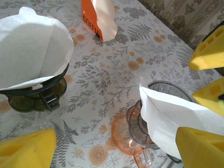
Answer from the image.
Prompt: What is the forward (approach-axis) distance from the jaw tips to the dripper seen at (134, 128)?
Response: 12.3 centimeters

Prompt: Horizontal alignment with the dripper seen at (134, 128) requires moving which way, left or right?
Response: right

